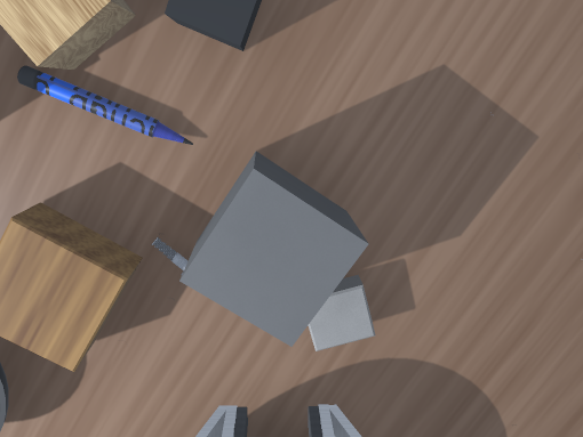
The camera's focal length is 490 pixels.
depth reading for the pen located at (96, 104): 9.6 inches
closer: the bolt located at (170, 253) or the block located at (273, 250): The block
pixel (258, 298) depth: 8.7 inches
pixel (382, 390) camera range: 12.0 inches
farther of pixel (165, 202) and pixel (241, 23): Pixel (165, 202)
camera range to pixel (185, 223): 10.7 inches
